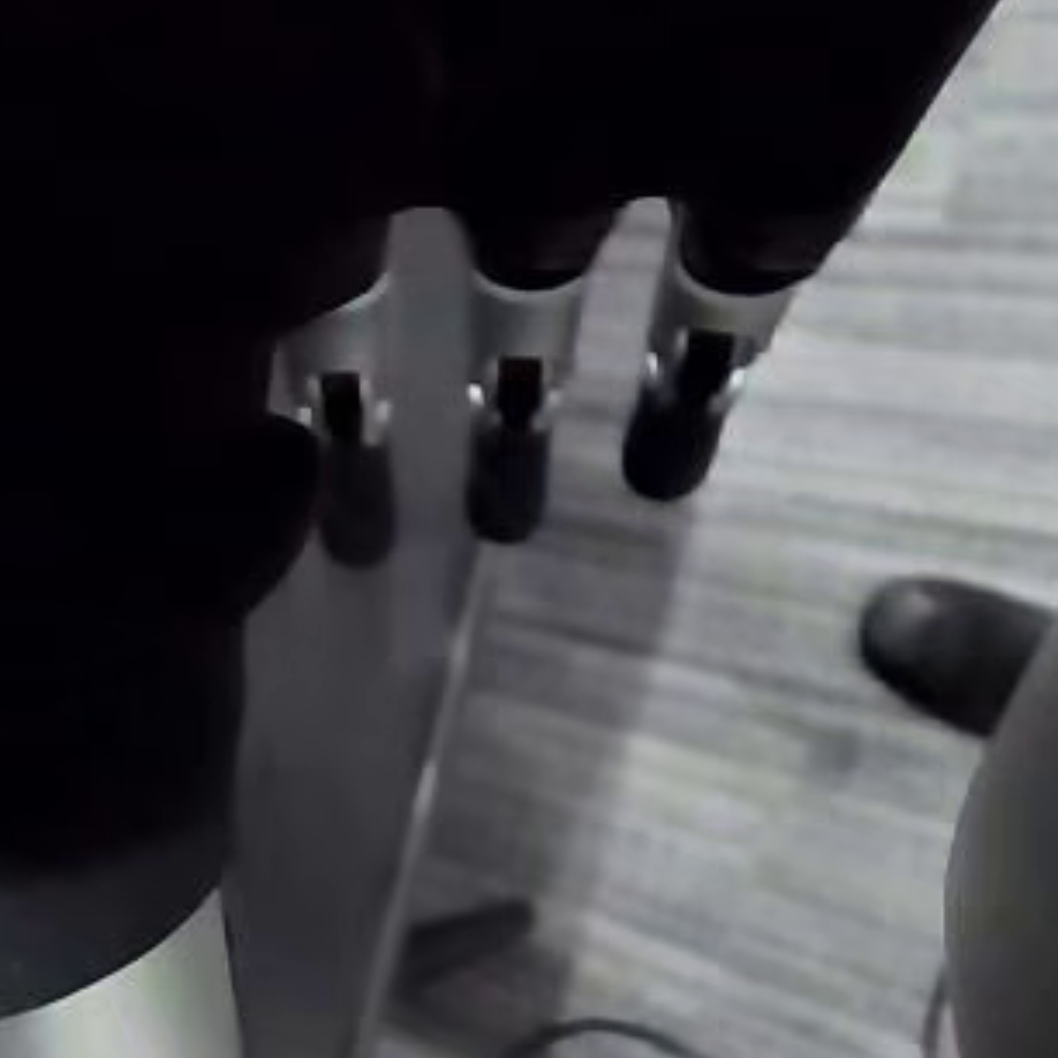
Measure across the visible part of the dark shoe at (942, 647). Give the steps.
Real size ≈ 7.2 cm
Opposite edges: (913, 708), (974, 584)
Apparent size = √((974 - 913)² + (708 - 584)²) = 138 px
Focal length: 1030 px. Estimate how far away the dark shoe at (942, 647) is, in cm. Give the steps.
Depth = focal length × real size / apparent size = 1030 × 7.2 / 138 = 53.7 cm
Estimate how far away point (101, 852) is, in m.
0.071
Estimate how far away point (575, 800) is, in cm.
63.5
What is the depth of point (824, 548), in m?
0.579
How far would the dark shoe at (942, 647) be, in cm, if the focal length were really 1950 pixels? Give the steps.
Depth = focal length × real size / apparent size = 1950 × 7.2 / 138 = 101.7 cm
